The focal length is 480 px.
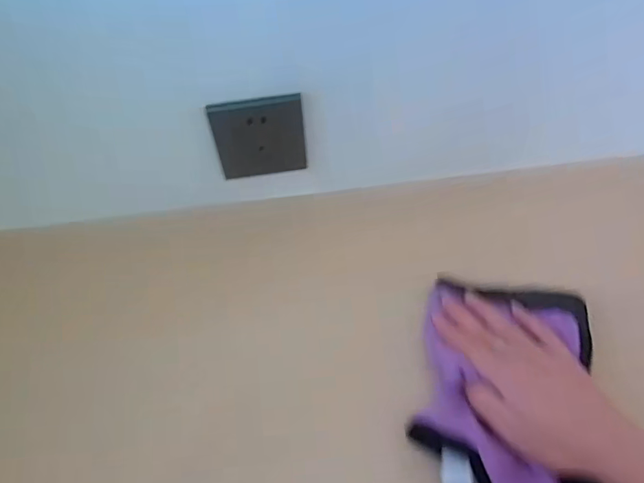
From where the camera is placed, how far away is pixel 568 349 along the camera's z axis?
15.03 inches

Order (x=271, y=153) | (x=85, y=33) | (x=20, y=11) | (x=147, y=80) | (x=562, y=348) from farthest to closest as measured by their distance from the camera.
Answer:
(x=147, y=80) > (x=85, y=33) > (x=20, y=11) > (x=271, y=153) > (x=562, y=348)

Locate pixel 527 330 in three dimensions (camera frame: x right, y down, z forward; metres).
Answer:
(0.170, 0.074, 0.397)

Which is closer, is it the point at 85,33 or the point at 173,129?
the point at 85,33

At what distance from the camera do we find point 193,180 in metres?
0.694

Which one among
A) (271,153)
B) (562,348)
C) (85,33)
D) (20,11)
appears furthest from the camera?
(85,33)

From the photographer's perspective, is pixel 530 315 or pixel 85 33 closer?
pixel 530 315

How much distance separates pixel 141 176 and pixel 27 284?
0.199 meters

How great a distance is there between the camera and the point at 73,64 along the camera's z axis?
58.2 cm

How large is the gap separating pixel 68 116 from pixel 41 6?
4.66 inches

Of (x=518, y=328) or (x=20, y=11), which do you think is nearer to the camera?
(x=518, y=328)

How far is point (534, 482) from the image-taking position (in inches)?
12.71

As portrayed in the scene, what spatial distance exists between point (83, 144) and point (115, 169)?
0.157 ft

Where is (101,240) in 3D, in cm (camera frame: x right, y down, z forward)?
(-28.7, 0.0, 61.3)

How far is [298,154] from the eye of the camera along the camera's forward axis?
18.90 inches

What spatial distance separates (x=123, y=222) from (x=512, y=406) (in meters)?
0.513

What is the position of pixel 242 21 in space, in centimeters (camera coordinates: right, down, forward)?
(-11.6, -31.6, 70.9)

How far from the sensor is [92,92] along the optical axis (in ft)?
1.977

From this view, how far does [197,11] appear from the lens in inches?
26.64

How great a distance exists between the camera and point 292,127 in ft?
1.503

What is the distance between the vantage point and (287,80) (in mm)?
756

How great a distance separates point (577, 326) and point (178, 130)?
55.3 centimetres
